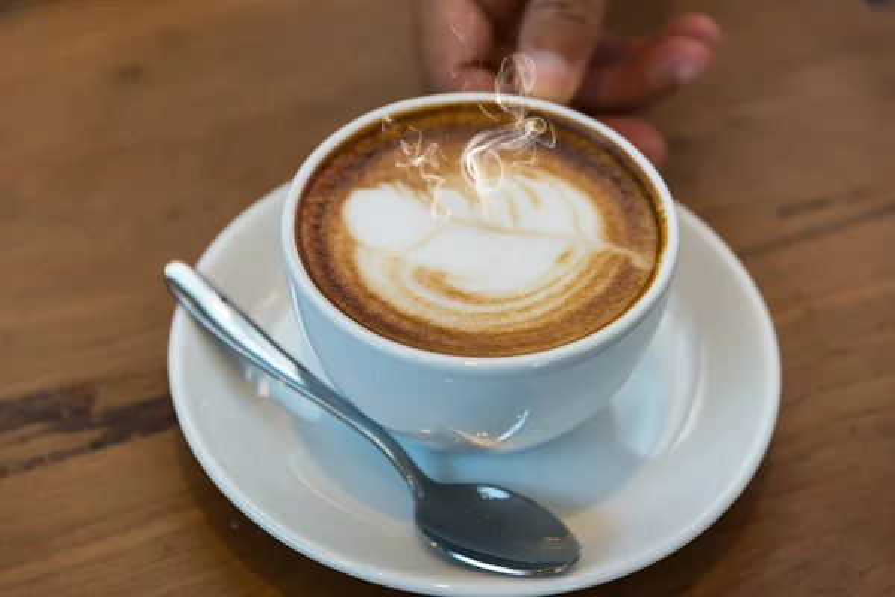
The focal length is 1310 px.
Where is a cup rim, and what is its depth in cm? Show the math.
Pixel: (460, 360)
Edges: (281, 229), (674, 267)
Size in the image = √((674 - 281)² + (267 - 229)²) = 395 px
Real size ≈ 9.2 cm
Depth = focal length · real size / size in the image = 1310 · 9.2 / 395 = 30.5 cm
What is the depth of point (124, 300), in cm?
38.8
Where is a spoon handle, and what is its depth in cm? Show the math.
Pixel: (278, 360)
Edges: (164, 267), (424, 476)
Size in the image = √((424 - 164)² + (476 - 267)²) = 334 px
Real size ≈ 9.0 cm
Depth = focal length · real size / size in the image = 1310 · 9.0 / 334 = 35.3 cm
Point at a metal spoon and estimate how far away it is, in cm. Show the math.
Pixel: (436, 503)
Edges: (164, 273), (558, 572)
Size in the image = √((558 - 164)² + (572 - 273)²) = 495 px
Real size ≈ 12.1 cm
Depth = focal length · real size / size in the image = 1310 · 12.1 / 495 = 32.0 cm
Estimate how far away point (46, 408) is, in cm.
35.6
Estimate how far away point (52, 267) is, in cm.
39.5
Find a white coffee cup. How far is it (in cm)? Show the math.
Pixel: (475, 382)
Edges: (302, 323), (645, 349)
Size in the image = √((645 - 302)² + (349 - 323)²) = 344 px
Real size ≈ 8.1 cm
Depth = focal length · real size / size in the image = 1310 · 8.1 / 344 = 30.8 cm
